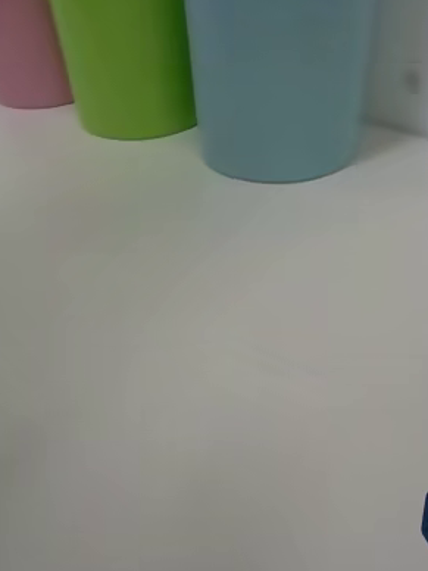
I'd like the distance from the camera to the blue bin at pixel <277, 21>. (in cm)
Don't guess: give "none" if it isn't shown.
44.2

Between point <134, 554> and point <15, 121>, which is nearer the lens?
point <134, 554>

